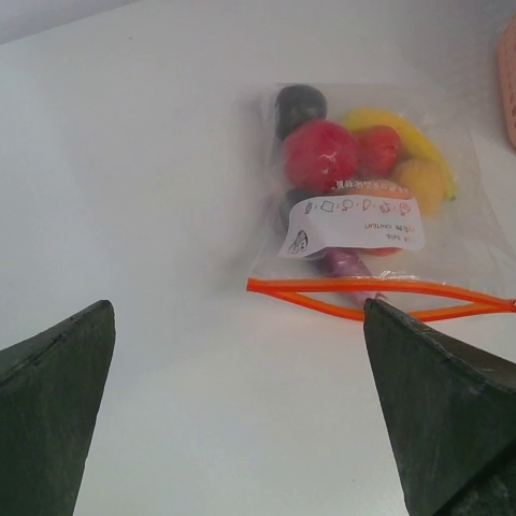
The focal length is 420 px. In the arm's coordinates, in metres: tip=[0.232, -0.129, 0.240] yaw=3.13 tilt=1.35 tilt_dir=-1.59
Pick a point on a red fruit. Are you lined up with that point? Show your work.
Red fruit: pixel (319, 151)
Going straight down, the gripper lands at: (228, 405)
Offset right in the picture ≈ 0.082 m
Offset up in the picture ≈ 0.223 m
Picture right, in the arm's axes = (cos(yaw), sin(yaw)) = (cos(3.13), sin(3.13)) = (-1.000, 0.012)
Picture up, in the arm's axes = (-sin(yaw), cos(yaw)) = (-0.012, -1.000)
Move = offset right × picture right + offset up × picture up = 0.082 × (-1.000, 0.012) + 0.223 × (-0.012, -1.000) = (-0.085, -0.222) m
Goal = tip + move = (0.232, -0.129) + (-0.085, -0.222) = (0.147, -0.351) m
Length of the move = √((-0.085)² + (-0.222)²) = 0.238 m
Lined up (within 0.02 m)? 0.238 ≥ 0.02, so no
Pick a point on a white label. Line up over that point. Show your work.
White label: pixel (335, 220)
Going straight down, the gripper lands at: (228, 405)
Offset right in the picture ≈ 0.087 m
Offset up in the picture ≈ 0.139 m
Picture right, in the arm's axes = (cos(yaw), sin(yaw)) = (cos(3.13), sin(3.13)) = (-1.000, 0.012)
Picture up, in the arm's axes = (-sin(yaw), cos(yaw)) = (-0.012, -1.000)
Move = offset right × picture right + offset up × picture up = 0.087 × (-1.000, 0.012) + 0.139 × (-0.012, -1.000) = (-0.089, -0.138) m
Goal = tip + move = (0.232, -0.129) + (-0.089, -0.138) = (0.143, -0.267) m
Length of the move = √((-0.089)² + (-0.138)²) = 0.164 m
Already lined up (within 0.02 m)? 0.164 ≥ 0.02, so no
